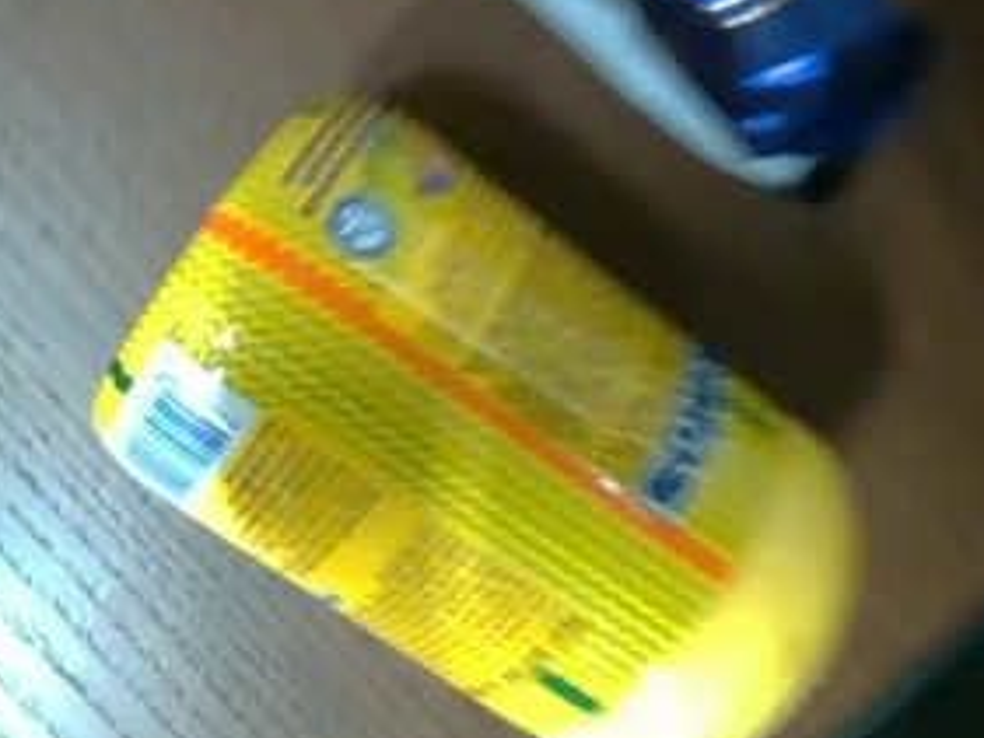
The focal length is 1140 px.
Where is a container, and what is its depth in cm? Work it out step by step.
Position in the image: (404, 400)
Edges: (191, 246), (821, 665)
Apparent span = √((821 - 191)² + (665 - 246)²) = 757 px
Actual span ≈ 9.2 cm
Distance from the camera = focal length × actual span / apparent span = 1140 × 9.2 / 757 = 13.9 cm
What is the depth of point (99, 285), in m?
0.177
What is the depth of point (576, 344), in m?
0.137
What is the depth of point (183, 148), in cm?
17.4
